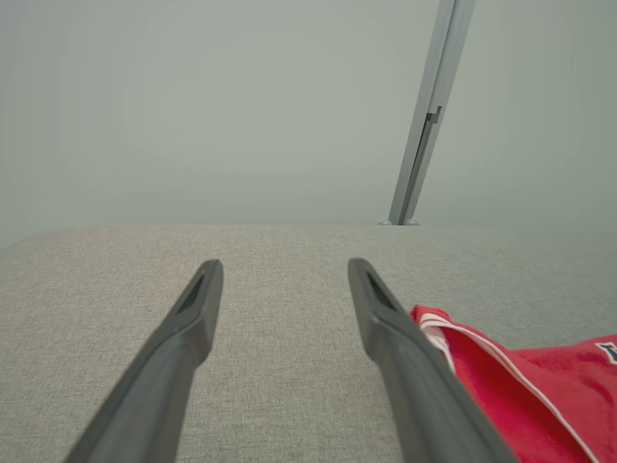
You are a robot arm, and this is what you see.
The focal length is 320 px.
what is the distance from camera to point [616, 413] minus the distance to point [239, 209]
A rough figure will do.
-55 centimeters
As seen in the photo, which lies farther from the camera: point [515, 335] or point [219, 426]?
point [515, 335]
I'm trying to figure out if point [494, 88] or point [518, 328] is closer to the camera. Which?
point [518, 328]
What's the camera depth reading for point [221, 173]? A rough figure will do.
68 centimeters
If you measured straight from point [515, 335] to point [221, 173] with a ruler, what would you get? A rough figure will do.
59 centimeters
